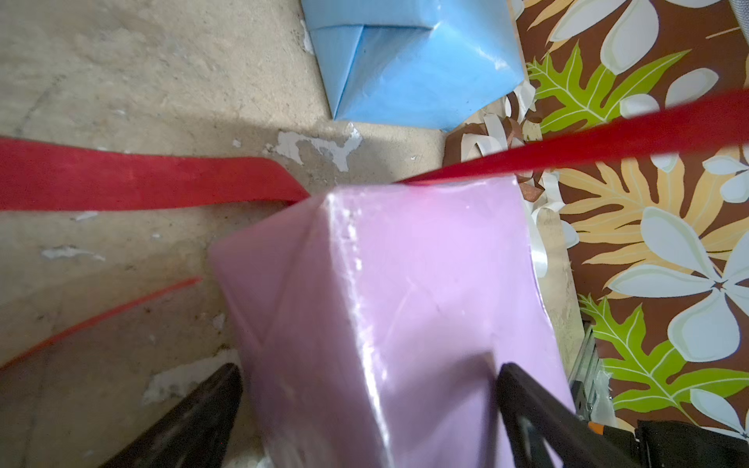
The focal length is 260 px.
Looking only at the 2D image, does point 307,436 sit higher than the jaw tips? No.
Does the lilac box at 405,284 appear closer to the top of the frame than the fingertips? Yes.
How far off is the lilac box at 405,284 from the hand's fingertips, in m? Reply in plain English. Straight-line range from the fingertips to the lilac box at 405,284: 0.046 m.
